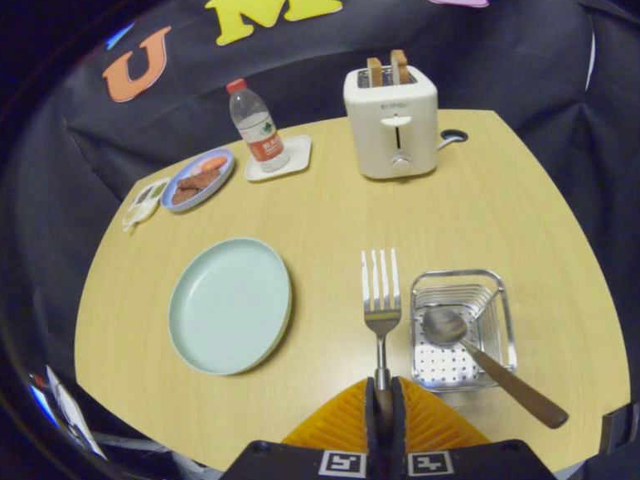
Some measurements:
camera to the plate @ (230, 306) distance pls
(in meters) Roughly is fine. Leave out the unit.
0.34
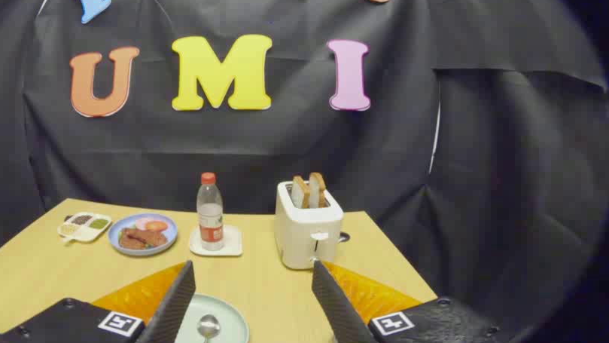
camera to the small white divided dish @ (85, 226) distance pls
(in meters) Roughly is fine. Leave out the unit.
0.46
